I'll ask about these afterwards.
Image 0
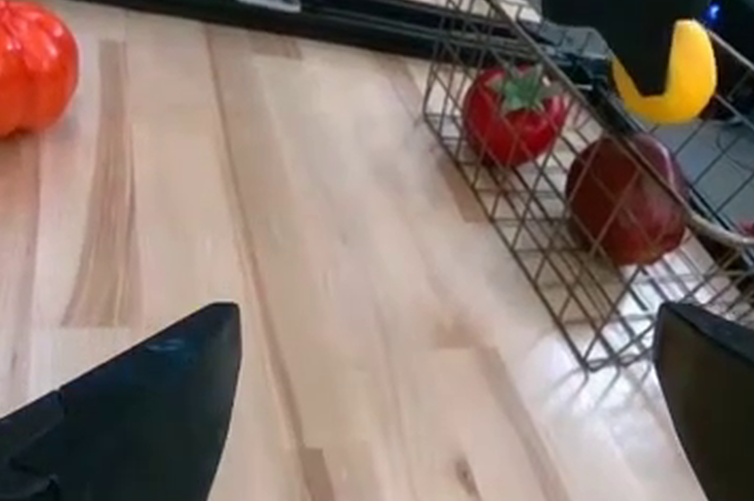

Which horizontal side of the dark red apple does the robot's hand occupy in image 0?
Left.
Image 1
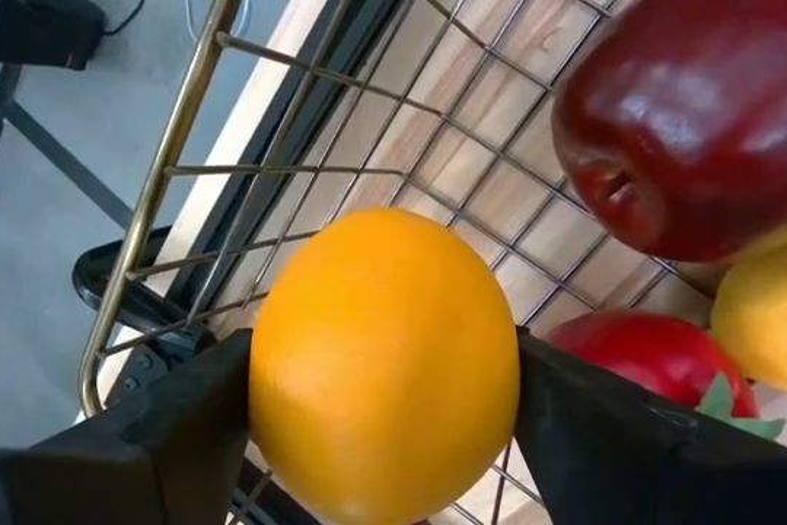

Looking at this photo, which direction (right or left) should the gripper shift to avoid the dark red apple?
Left.
